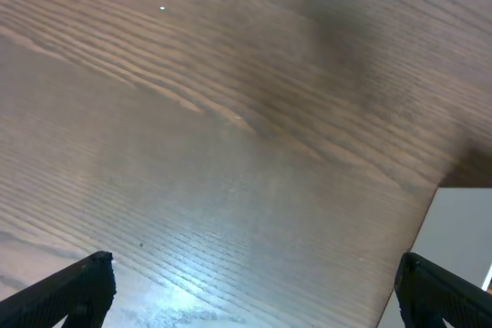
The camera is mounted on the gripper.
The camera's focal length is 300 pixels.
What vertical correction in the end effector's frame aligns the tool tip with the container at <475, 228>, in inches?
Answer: Move 3 in down.
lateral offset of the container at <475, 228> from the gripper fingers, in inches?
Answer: It's 7 in to the right.
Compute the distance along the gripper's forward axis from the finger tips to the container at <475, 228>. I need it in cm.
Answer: The container at <475, 228>: 12 cm.
